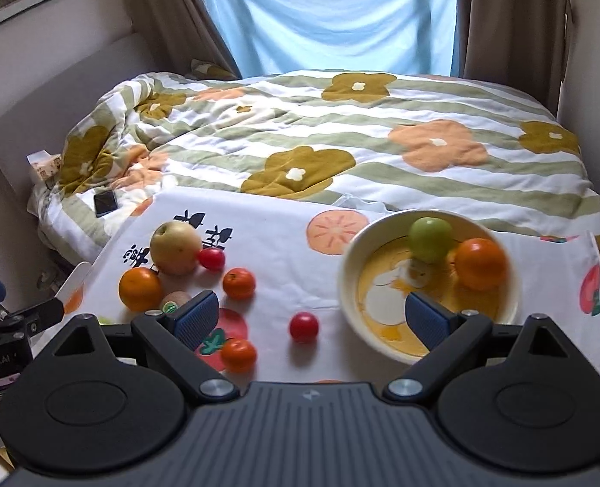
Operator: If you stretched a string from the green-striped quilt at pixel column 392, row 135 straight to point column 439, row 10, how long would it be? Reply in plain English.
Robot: I'd say 88.7 cm.
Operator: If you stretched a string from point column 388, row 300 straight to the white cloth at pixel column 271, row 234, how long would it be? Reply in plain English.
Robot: I'd say 18.6 cm.
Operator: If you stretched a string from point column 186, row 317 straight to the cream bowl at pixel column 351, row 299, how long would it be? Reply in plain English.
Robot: I'd say 24.4 cm.
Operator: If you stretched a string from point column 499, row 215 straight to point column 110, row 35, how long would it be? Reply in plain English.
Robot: I'd say 194.0 cm.
